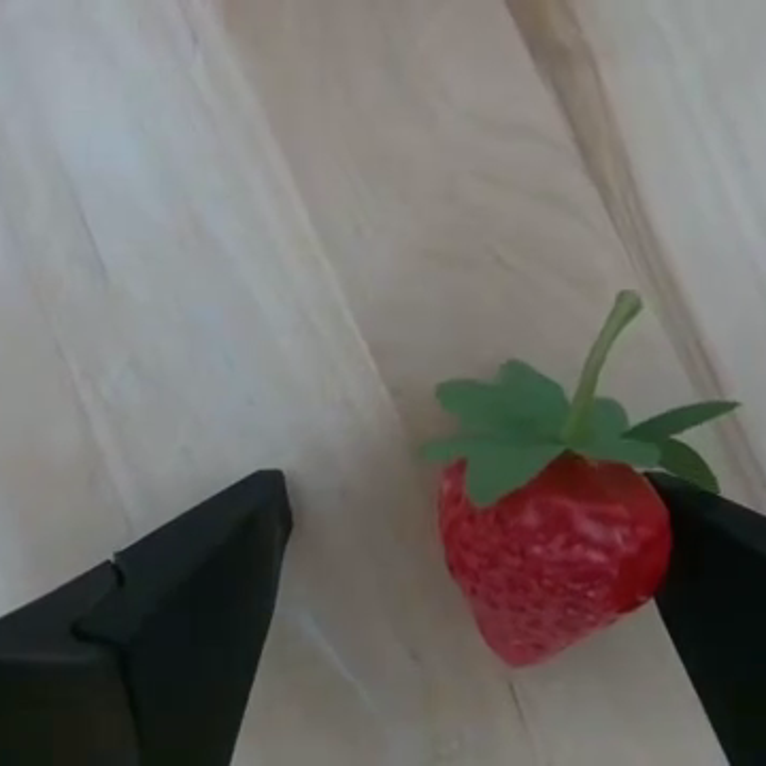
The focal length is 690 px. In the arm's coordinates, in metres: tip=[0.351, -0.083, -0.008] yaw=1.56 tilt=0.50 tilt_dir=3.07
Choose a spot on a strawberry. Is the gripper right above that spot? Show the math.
Strawberry: at (556, 530)
Spot straight below the gripper: (462, 509)
Gap right in the picture ≈ 0.009 m
Gap up in the picture ≈ -0.002 m
Picture right, in the arm's axes = (cos(yaw), sin(yaw)) = (cos(1.56), sin(1.56)) = (0.011, 1.000)
Picture up, in the arm's axes = (-sin(yaw), cos(yaw)) = (-1.000, 0.011)
Move = gap right × picture right + gap up × picture up = 0.009 × (0.011, 1.000) + (-0.002) × (-1.000, 0.011) = (0.002, 0.009) m
Target = tip + move = (0.351, -0.083) + (0.002, 0.009) = (0.353, -0.074) m
Length of the move = √(0.002² + 0.009²) = 0.009 m
Lined up (within 0.02 m)? 0.009 < 0.02, so yes
